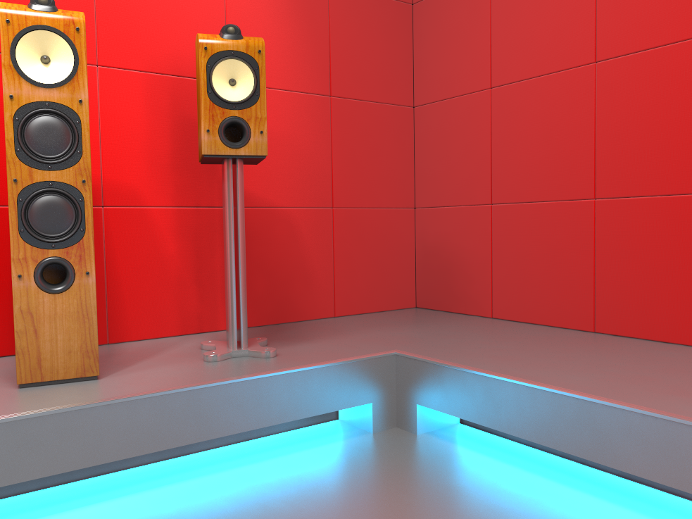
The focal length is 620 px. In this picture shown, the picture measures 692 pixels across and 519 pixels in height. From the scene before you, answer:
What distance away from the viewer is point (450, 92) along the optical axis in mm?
2893

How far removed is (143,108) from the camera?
2.33 m

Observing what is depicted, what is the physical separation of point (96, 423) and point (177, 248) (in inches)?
40.1

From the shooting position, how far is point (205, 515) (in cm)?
145

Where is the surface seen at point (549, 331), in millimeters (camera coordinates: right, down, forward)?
(782, 276, 2391)

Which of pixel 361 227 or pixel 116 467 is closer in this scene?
pixel 116 467

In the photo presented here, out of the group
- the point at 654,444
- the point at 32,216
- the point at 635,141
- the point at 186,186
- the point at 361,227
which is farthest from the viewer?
the point at 361,227

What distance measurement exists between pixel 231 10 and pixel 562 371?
1.86 metres

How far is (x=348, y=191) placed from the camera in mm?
2881

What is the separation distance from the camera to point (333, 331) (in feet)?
8.15

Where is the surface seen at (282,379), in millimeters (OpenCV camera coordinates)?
(-183, 345, 1800)

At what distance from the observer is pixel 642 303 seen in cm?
218

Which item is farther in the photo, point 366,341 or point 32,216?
point 366,341

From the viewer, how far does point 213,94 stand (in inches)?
75.9

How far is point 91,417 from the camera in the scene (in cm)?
150

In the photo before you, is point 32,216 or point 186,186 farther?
point 186,186

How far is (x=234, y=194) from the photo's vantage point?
2077mm

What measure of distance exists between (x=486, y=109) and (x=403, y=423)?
4.72 ft

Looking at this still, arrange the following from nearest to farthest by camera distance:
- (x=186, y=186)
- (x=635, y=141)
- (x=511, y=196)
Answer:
(x=635, y=141), (x=186, y=186), (x=511, y=196)

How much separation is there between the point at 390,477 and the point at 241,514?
1.34 ft

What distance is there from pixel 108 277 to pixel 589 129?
6.08ft

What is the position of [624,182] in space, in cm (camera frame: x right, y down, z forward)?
(99, -28, 222)

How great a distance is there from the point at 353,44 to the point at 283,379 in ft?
5.66
